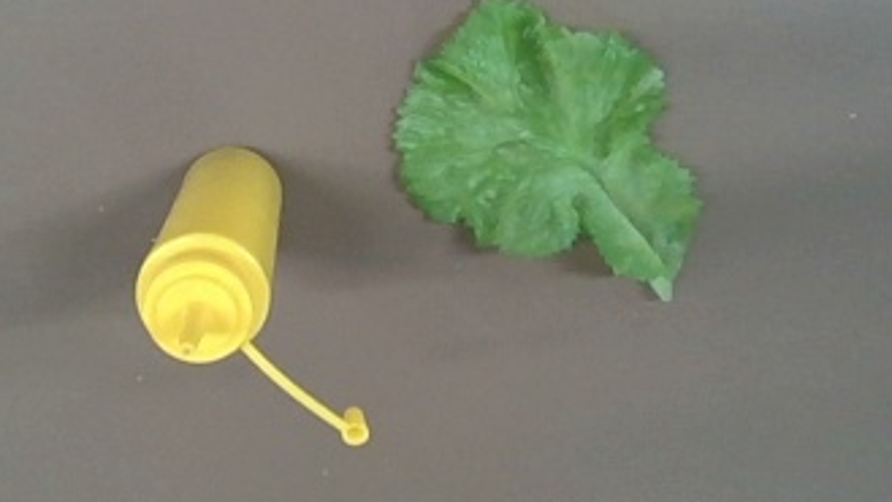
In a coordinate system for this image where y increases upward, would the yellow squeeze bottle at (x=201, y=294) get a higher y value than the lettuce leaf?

no

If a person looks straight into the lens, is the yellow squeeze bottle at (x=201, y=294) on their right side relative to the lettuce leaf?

yes

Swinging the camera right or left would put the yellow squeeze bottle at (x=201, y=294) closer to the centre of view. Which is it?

left

